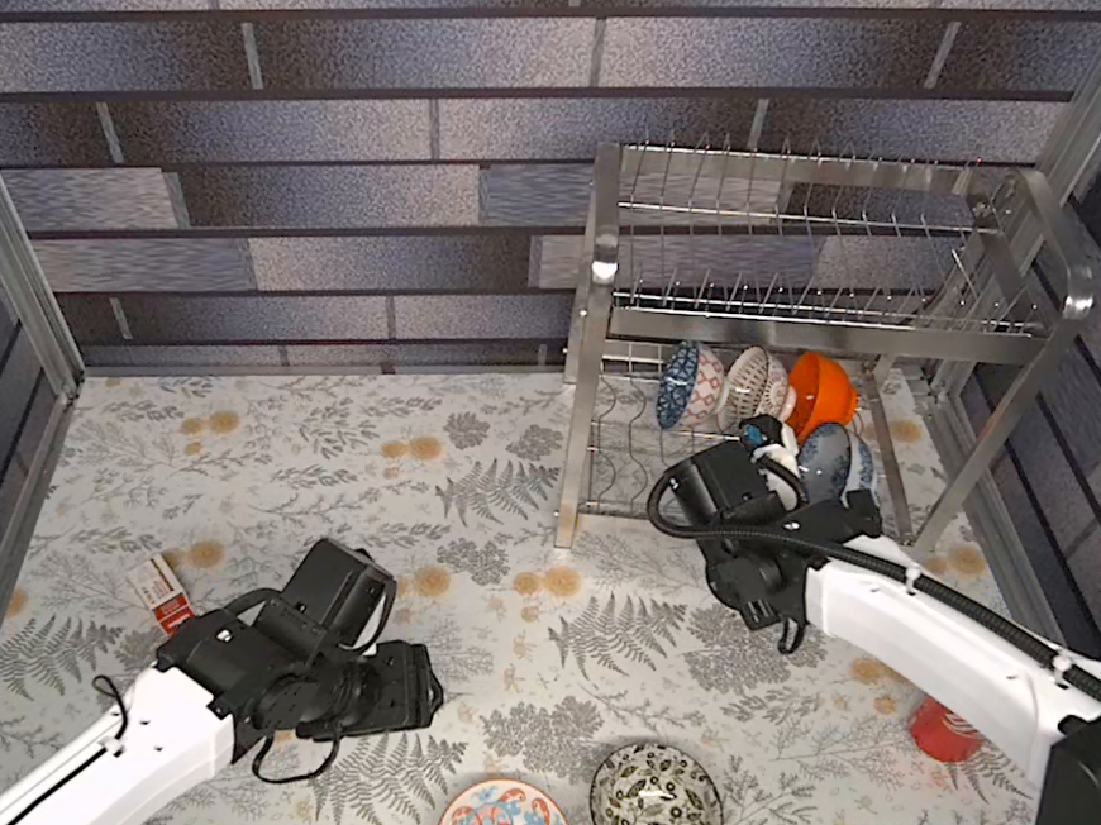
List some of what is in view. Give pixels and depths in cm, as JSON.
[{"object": "black white floral bowl", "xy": [654, 807], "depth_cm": 86.3}, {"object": "blue dotted pattern bowl", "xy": [682, 365], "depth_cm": 115.9}]
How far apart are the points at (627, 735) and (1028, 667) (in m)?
0.47
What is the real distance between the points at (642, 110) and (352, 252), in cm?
38.1
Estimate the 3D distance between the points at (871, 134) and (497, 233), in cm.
43.2
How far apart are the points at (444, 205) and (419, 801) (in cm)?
66.1
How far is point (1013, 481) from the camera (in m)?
1.14
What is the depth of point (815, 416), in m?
1.06
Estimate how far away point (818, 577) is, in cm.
59.5
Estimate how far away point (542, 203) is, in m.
1.08
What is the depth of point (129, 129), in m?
1.01
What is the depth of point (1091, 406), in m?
0.99
